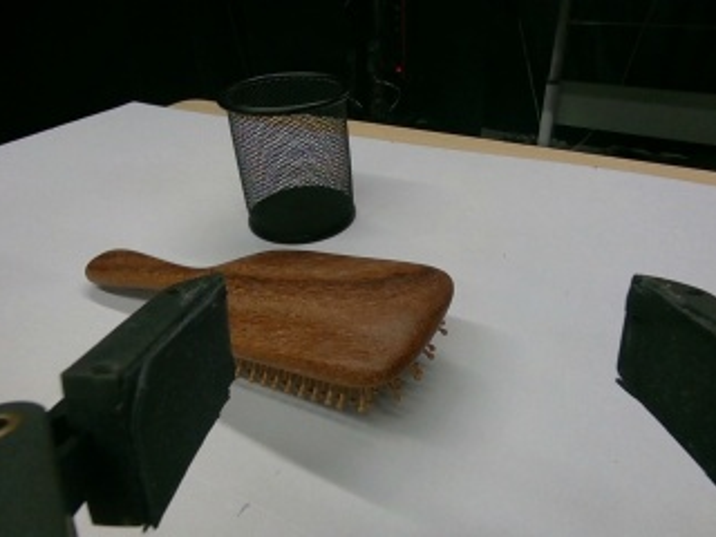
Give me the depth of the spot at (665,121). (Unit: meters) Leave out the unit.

1.47

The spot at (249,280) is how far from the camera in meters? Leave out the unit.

0.24

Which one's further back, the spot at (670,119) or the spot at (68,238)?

spot at (670,119)

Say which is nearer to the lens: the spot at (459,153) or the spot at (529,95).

spot at (459,153)

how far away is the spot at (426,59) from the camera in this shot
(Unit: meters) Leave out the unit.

1.87

